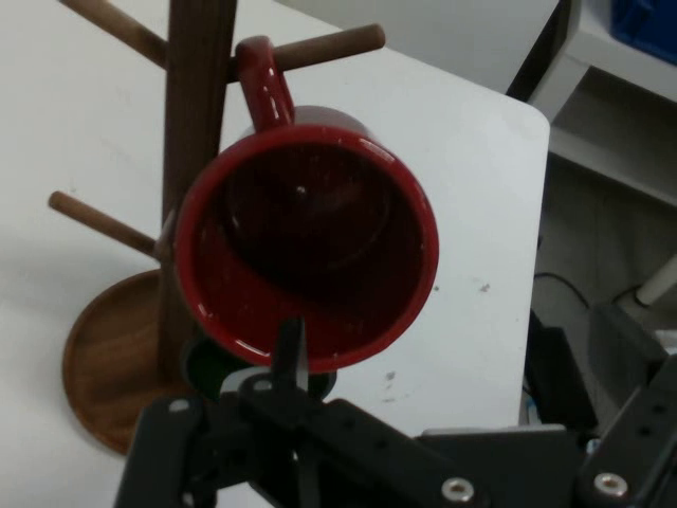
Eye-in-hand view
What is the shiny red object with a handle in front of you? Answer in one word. Mug
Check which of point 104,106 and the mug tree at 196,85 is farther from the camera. point 104,106
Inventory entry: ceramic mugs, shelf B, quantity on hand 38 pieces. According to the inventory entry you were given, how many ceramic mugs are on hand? The entry lists 38 pieces on hand.
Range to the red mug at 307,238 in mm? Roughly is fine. 328
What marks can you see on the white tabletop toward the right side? There are a few small dark smudges on the white surface.
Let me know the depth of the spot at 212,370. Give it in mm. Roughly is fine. 387
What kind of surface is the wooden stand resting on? The stand is resting on a white tabletop with a rounded corner.
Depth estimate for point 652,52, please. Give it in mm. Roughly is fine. 1095
